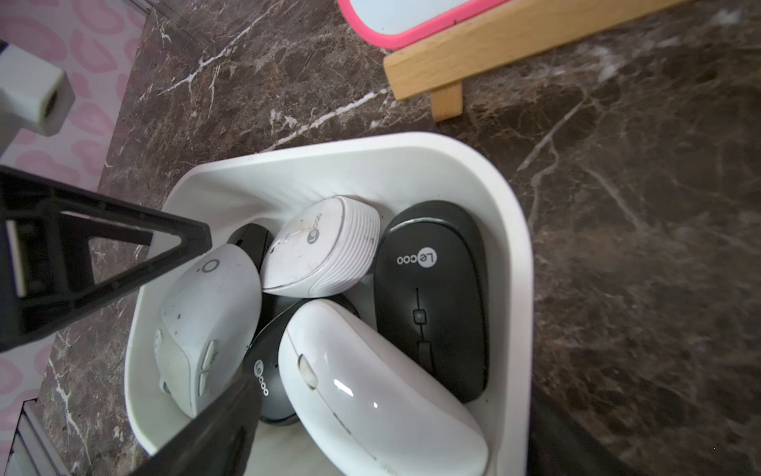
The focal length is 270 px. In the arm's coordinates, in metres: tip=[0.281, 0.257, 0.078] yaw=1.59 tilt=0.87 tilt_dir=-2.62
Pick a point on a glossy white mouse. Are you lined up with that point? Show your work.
Glossy white mouse: at (371, 391)
Going straight down, the gripper lands at: (381, 390)
Error right in the image ≈ -0.004 m
Error up in the image ≈ -0.001 m
Image right, in the arm's axes = (cos(yaw), sin(yaw)) = (cos(1.59), sin(1.59)) = (-0.019, 1.000)
Image up, in the arm's axes = (-sin(yaw), cos(yaw)) = (-1.000, -0.019)
Move = error right * image right + error up * image up = -0.004 * (-0.019, 1.000) + (-0.001) * (-1.000, -0.019) = (0.001, -0.004) m
Goal = tip + move = (0.281, 0.257) + (0.001, -0.004) = (0.282, 0.253) m
Length of the move = sqrt(0.001^2 + (-0.004)^2) = 0.004 m
Lined up (within 0.02 m)? 0.004 < 0.02, so yes
